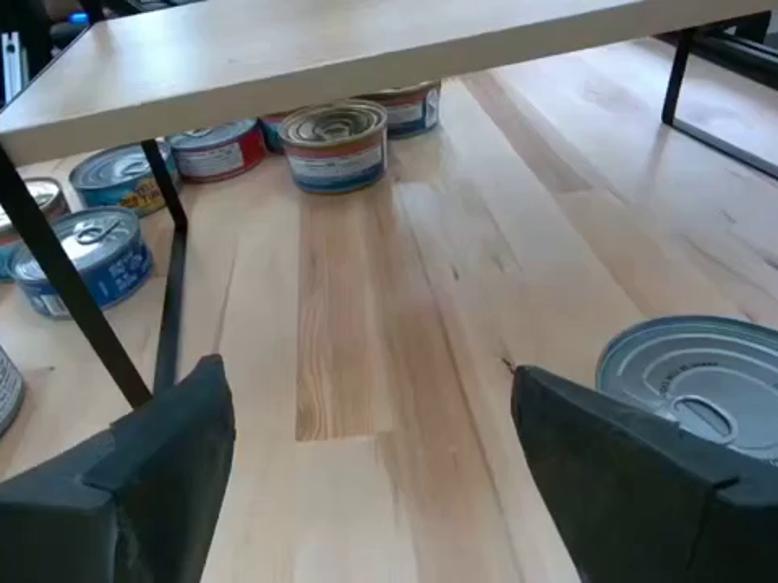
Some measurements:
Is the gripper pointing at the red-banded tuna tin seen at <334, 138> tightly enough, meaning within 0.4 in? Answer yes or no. no
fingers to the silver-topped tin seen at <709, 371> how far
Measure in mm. 199 mm in a straight line.
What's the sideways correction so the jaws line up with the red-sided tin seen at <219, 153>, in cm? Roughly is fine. Should be 11 cm left.
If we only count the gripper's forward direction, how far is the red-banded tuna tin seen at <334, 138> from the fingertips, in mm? About 336 mm, forward only.
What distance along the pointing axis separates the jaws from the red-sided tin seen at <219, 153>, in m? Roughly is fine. Close to 0.39 m.
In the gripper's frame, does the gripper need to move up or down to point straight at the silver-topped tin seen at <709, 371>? Shift down.
